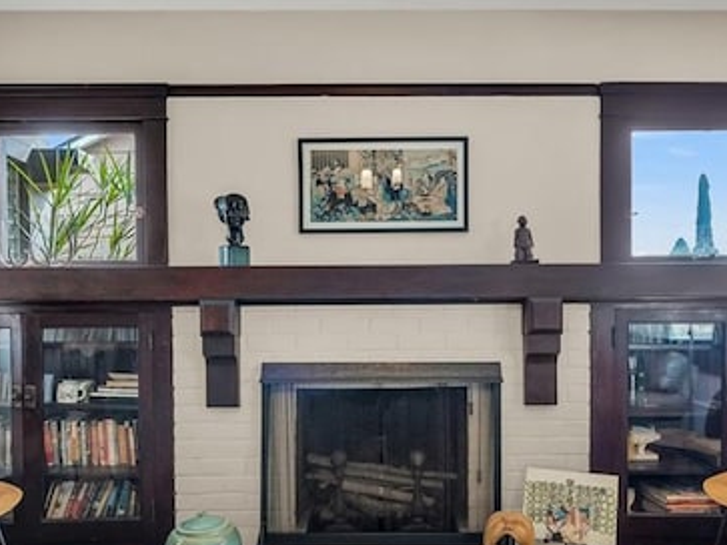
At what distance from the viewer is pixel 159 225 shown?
326 cm

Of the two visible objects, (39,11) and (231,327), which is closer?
(231,327)

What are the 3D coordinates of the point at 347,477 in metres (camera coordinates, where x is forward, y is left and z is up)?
(2.88, 0.07, -0.91)

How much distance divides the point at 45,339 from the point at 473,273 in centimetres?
188

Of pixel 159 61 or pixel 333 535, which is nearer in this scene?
pixel 333 535

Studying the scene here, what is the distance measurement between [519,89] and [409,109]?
1.75 ft

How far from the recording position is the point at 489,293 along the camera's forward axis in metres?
2.75

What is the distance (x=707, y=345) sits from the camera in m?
2.90

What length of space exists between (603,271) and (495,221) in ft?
2.15

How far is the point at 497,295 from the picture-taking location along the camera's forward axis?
9.04ft

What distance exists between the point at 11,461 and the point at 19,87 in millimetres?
1759

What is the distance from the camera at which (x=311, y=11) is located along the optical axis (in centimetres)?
331

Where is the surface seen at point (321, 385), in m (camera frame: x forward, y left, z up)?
(2.85, 0.18, -0.49)

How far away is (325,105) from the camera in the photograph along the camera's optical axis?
329cm

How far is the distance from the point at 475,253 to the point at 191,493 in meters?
1.72

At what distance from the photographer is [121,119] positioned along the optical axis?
10.8 ft

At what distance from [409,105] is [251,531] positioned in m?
2.12

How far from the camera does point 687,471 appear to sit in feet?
9.45

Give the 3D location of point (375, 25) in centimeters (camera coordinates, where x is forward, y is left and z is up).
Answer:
(330, -6, 118)

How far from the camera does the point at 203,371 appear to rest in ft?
9.60
